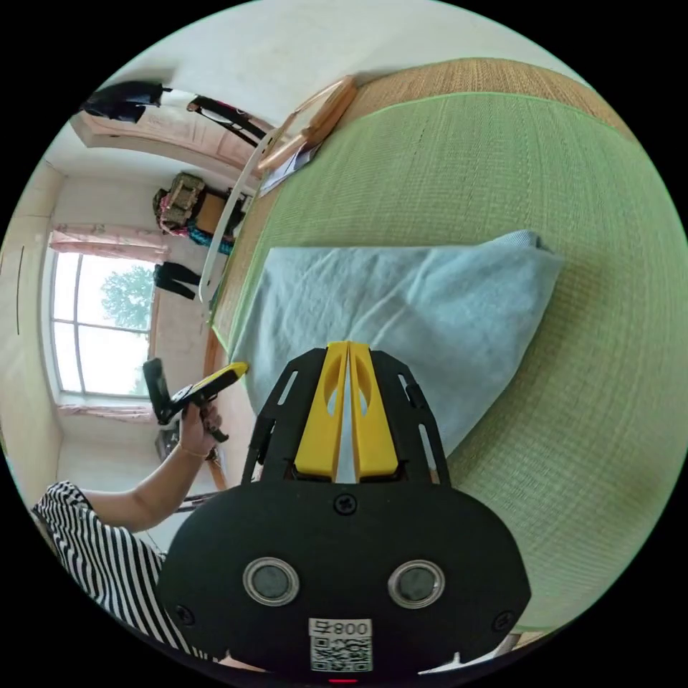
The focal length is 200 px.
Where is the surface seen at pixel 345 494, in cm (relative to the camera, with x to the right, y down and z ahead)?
(0.0, 4.0, 4.8)

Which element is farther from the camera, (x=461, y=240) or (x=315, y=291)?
(x=315, y=291)

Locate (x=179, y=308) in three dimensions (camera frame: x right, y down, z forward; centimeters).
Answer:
(-280.8, -70.7, 264.9)

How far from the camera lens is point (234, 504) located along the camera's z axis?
4.1 cm

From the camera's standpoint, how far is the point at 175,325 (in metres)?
2.702

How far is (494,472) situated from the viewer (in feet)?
0.506

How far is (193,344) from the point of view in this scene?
3.056 metres

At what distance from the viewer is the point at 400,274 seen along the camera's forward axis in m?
0.227

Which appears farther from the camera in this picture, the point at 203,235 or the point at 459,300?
the point at 203,235

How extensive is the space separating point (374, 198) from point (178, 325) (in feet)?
12.548

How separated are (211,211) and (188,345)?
2.343m

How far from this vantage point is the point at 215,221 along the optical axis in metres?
1.927

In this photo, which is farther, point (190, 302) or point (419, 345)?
point (190, 302)

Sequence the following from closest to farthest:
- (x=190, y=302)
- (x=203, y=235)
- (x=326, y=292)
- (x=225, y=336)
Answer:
1. (x=326, y=292)
2. (x=225, y=336)
3. (x=203, y=235)
4. (x=190, y=302)

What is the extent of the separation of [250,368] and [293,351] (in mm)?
167

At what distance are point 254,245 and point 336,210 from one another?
1.442 ft

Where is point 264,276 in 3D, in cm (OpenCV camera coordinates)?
(-19.1, -17.1, 42.8)

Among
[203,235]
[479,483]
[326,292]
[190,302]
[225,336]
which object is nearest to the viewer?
[479,483]

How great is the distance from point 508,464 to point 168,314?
4003 mm

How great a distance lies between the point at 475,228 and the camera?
19.2cm

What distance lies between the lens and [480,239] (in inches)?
7.43

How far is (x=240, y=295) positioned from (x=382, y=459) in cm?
74.6

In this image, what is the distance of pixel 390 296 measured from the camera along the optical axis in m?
0.236
